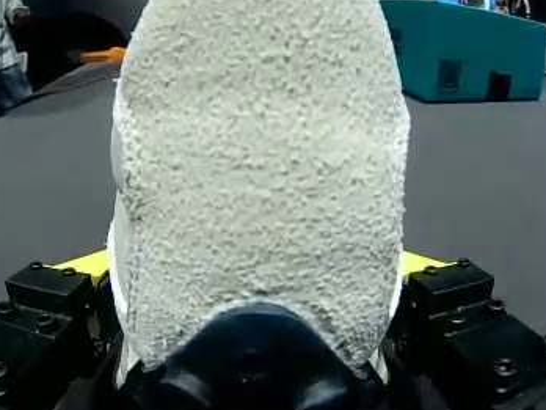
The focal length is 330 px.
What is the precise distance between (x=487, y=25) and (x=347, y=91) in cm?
47.5

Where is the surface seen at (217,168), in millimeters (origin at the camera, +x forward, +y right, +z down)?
(58, -10, -6)

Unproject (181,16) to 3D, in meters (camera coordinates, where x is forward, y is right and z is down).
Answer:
(0.053, -0.017, -0.034)

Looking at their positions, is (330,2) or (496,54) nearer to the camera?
(330,2)

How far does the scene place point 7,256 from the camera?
0.464ft

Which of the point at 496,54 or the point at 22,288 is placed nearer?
the point at 22,288

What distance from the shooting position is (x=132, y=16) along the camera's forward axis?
205.8 cm

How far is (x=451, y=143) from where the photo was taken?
0.289 meters

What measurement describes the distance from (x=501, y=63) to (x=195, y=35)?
0.532m

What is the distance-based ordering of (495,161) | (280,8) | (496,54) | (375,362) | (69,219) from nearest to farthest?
(280,8) < (375,362) < (69,219) < (495,161) < (496,54)

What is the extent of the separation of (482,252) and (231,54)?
174 millimetres

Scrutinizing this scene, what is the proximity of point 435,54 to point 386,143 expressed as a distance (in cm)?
40.5

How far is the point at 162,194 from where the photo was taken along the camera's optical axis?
0.197ft

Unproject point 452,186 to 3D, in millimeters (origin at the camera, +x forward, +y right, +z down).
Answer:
(223, 133, -8)

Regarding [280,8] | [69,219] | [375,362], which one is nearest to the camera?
[280,8]

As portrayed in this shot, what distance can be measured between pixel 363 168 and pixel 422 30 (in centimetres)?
42.4

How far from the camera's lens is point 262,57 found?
0.055 metres

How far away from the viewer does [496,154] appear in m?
0.266

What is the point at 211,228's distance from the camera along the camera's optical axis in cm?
6.0

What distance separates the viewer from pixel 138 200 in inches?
2.39

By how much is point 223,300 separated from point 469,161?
27.2 cm

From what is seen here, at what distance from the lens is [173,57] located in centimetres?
5.5
